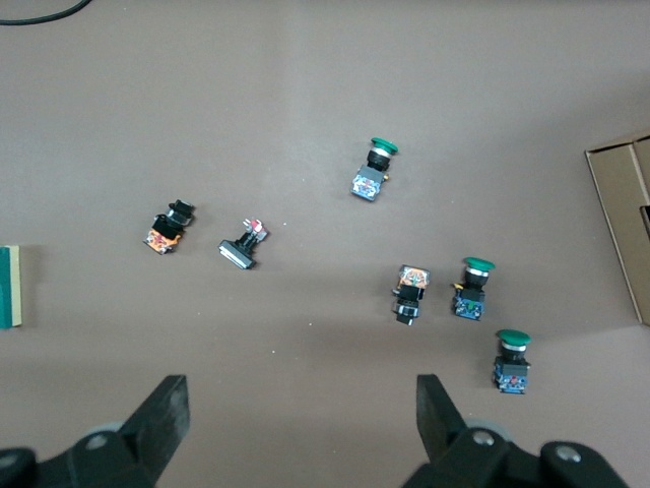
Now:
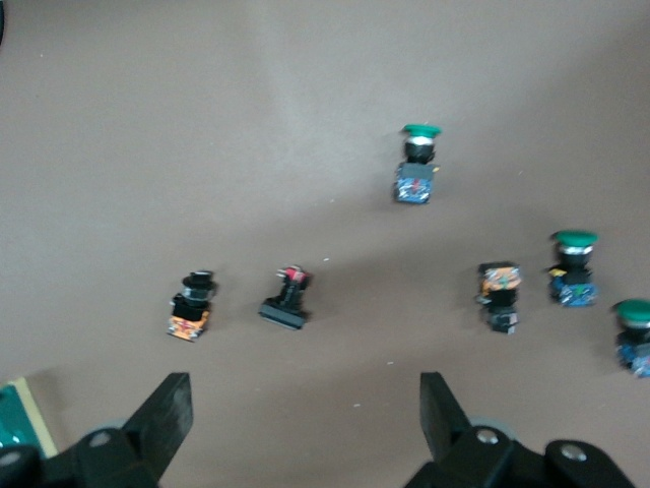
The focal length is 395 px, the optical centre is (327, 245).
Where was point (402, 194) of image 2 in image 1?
[355, 188]
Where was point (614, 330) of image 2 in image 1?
[494, 352]
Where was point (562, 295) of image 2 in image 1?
[457, 305]
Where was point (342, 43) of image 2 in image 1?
[346, 66]
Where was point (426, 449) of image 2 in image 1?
[318, 407]
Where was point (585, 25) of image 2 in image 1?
[526, 108]
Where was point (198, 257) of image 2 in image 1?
[187, 192]
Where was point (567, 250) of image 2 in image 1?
[469, 270]
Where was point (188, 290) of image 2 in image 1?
[171, 212]
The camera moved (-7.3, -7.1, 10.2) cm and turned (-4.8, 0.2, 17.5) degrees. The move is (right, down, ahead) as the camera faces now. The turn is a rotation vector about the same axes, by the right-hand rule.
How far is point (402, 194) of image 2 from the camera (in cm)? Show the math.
In image 1: (355, 188)
Lens distortion: small
Without the rotation = (355, 188) rotated by (4.8, -0.2, -17.5) degrees = (330, 149)
Disparity in x = 330 - 402 = -72 px
Pixels from centre = 330 - 327 = 3 px
Depth = (focal length * move right - pixels from centre * move ahead) / disparity = (395 * (-7.3) - 3 * 10.2) / (-72) = (-2883.5 - 30.6) / (-72) = -2914.1 / (-72) = 40.5 cm
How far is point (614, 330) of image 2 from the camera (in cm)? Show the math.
In image 1: (494, 352)
Lens distortion: small
Without the rotation = (494, 352) rotated by (4.8, -0.2, -17.5) degrees = (509, 264)
Disparity in x = 509 - 614 = -105 px
Pixels from centre = 509 - 327 = 182 px
Depth = (focal length * move right - pixels from centre * move ahead) / disparity = (395 * (-7.3) - 182 * 10.2) / (-105) = (-2883.5 - 1856.4) / (-105) = -4739.9 / (-105) = 45.1 cm
